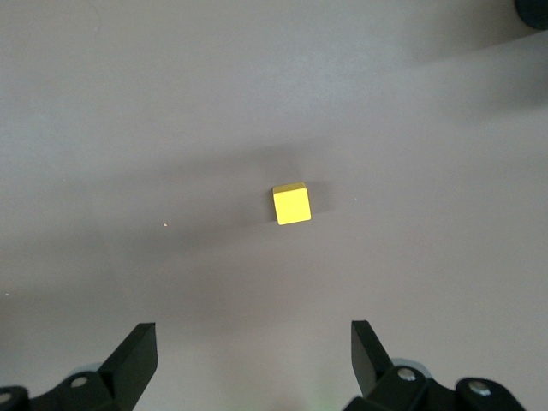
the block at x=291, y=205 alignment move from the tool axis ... Right 0.036 m, then up 0.025 m.
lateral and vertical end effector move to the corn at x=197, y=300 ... No corn in view.
